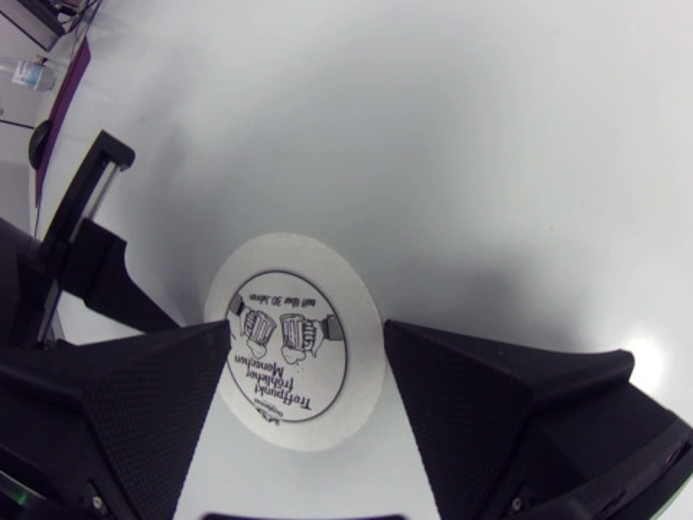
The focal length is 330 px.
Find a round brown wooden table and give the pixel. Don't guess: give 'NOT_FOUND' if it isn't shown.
NOT_FOUND
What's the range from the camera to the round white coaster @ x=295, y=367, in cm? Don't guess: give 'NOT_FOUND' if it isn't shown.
roughly 13.5 cm
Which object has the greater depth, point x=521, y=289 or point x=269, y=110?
point x=269, y=110
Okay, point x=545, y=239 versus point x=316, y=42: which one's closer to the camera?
point x=545, y=239
